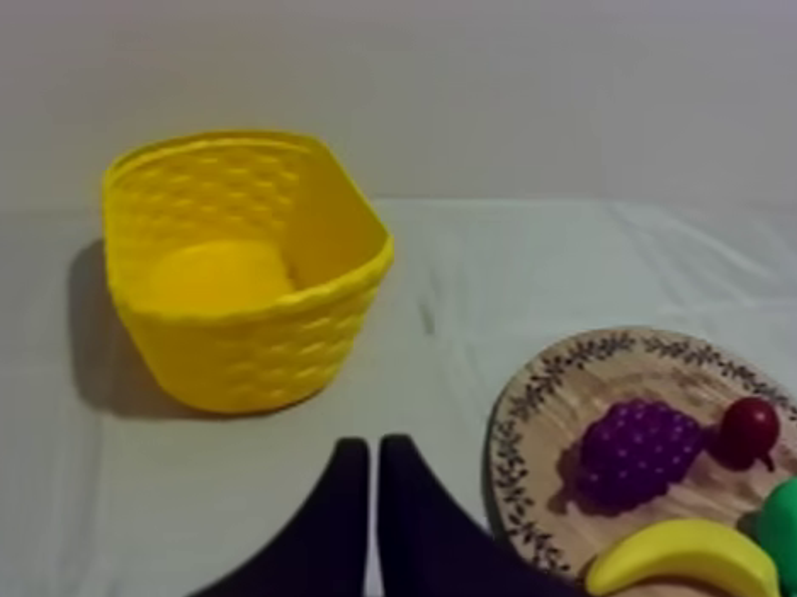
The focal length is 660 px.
Which is narrower in reality: the yellow basket at pixel (204, 189) or the small red fruit at pixel (751, 427)?

The small red fruit.

quick one: in the image, would the yellow basket at pixel (204, 189) go down or up to get to the small red fruit at pixel (751, 427)?

Down.

quick one: does the wooden board at pixel (612, 364) move right or left to get to the yellow basket at pixel (204, 189)?

Left.

Down or up in the picture: which way must the wooden board at pixel (612, 364) go to end up at the yellow basket at pixel (204, 189)?

Up.

